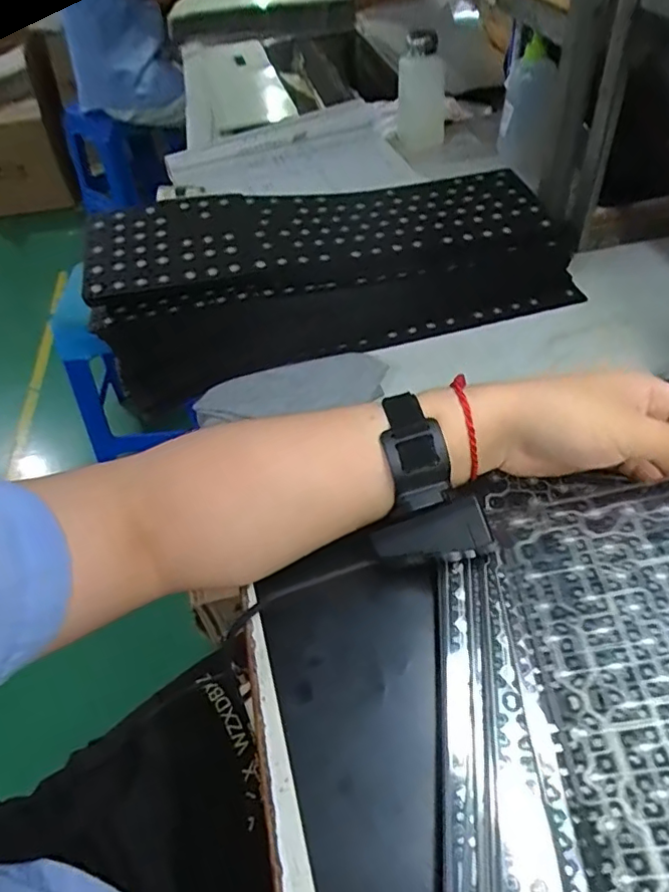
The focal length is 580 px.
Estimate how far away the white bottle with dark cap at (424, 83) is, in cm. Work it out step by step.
Edge pixels: (421, 29), (421, 151)
Actual span ≈ 16.7 cm
Span in the image = 151 - 29 = 122 px
Depth = focal length · actual span / span in the image = 580 · 16.7 / 122 = 79.4 cm
